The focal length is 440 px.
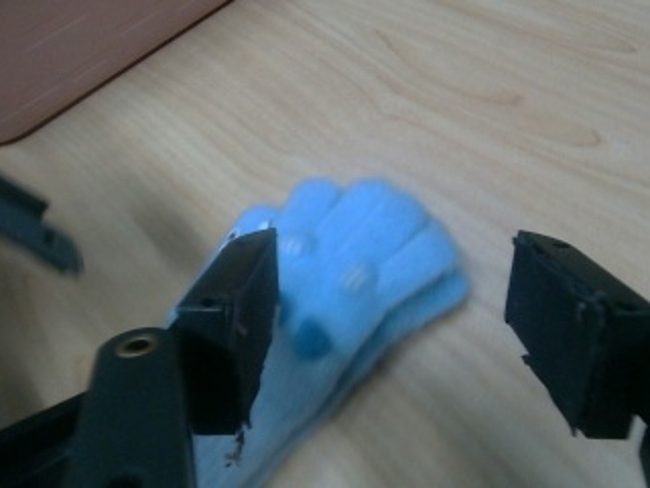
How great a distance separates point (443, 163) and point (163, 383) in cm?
16.9

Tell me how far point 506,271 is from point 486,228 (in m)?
0.021

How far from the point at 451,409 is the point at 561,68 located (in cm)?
17.8

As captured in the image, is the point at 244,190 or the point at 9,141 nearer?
the point at 244,190

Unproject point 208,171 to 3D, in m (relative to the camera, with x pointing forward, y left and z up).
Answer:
(0.227, 0.059, 0.037)

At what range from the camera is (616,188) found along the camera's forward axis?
0.580ft

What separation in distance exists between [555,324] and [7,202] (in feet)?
0.439

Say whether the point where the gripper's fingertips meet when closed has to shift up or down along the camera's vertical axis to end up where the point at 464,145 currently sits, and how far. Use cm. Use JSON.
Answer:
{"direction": "up", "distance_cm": 5.3}

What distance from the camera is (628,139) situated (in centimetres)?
18.7

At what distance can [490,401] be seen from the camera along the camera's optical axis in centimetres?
14.7

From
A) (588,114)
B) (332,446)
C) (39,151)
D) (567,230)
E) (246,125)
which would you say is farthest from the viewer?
(39,151)

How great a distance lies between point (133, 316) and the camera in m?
0.193

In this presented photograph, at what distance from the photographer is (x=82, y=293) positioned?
0.205m

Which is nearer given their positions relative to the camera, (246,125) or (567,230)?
(567,230)

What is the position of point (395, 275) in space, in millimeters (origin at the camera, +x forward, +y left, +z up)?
(159, -26, -11)

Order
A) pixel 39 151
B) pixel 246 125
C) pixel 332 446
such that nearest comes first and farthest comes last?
pixel 332 446, pixel 246 125, pixel 39 151

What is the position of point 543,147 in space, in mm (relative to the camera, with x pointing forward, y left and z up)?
(194, -99, 44)

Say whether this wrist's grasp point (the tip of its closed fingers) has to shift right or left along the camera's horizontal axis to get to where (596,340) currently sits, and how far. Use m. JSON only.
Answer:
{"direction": "right", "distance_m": 0.028}

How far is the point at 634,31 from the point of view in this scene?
0.719 feet

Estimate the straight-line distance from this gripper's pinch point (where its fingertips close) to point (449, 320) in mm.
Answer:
65

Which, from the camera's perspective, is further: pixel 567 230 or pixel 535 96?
pixel 535 96

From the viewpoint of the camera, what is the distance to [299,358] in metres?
0.149

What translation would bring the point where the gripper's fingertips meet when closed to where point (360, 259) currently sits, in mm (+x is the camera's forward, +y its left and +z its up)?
(55, 2, 1)

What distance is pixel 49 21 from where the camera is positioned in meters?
0.240

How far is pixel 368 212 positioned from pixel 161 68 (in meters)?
0.186

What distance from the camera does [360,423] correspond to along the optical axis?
15.3cm
